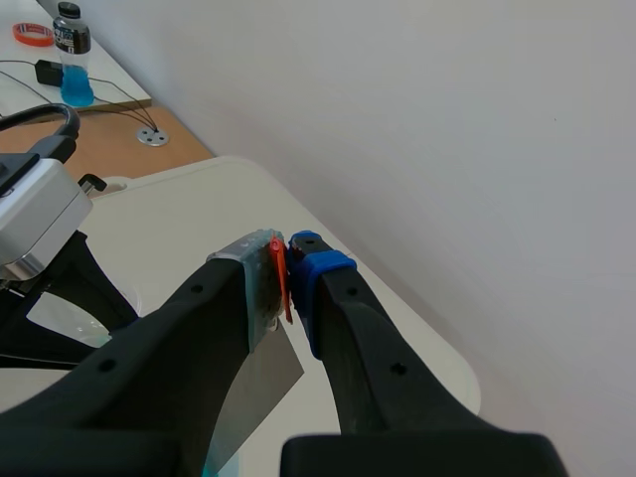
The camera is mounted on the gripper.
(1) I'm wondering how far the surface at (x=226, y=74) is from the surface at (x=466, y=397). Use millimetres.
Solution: 783 millimetres
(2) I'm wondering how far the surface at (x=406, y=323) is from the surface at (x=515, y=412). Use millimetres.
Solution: 332 millimetres
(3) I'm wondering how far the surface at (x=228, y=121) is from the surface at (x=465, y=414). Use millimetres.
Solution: 942 millimetres
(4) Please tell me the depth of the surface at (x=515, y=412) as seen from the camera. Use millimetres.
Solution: 694 millimetres
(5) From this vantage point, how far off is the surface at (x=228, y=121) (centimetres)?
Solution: 91.6 centimetres
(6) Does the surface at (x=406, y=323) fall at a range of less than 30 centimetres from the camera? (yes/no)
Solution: No
